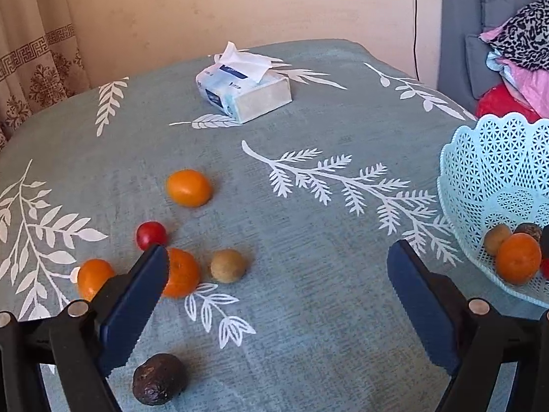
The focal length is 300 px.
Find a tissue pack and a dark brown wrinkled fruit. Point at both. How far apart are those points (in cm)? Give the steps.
Tissue pack: at (230, 90), depth: about 39.5 cm
Dark brown wrinkled fruit: at (161, 378), depth: about 14.1 cm
Difference across the image: about 22.7 cm
Depth difference = 39.5 - 14.1 = 25.4 cm
Straight-line distance = sqrt(difference across the image^2 + depth difference^2) = sqrt(22.7^2 + 25.4^2) = 34.1 cm
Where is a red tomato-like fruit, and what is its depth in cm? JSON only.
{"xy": [150, 233], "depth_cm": 24.3}
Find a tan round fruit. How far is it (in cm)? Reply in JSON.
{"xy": [227, 266], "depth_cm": 21.6}
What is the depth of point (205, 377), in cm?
16.3
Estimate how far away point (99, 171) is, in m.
0.353
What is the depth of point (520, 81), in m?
1.022
